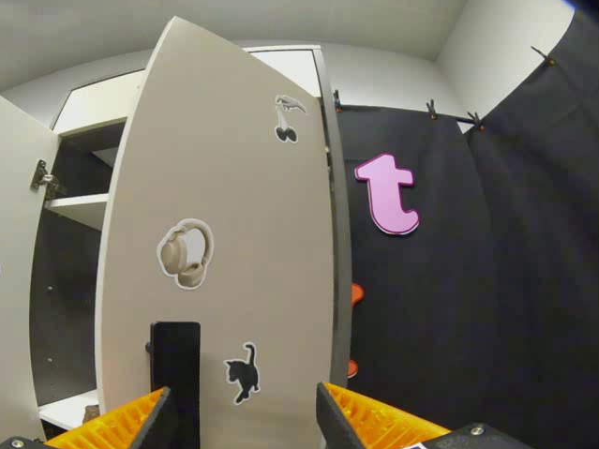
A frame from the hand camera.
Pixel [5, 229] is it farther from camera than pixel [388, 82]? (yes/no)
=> no
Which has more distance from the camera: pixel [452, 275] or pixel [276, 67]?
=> pixel [452, 275]
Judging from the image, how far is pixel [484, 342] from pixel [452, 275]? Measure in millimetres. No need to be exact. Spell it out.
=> two hundred thirty-eight millimetres
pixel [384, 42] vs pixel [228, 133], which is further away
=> pixel [384, 42]
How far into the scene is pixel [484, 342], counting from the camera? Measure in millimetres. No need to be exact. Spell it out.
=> six hundred forty-six millimetres
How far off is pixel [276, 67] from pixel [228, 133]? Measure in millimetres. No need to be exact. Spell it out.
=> two hundred sixty-eight millimetres
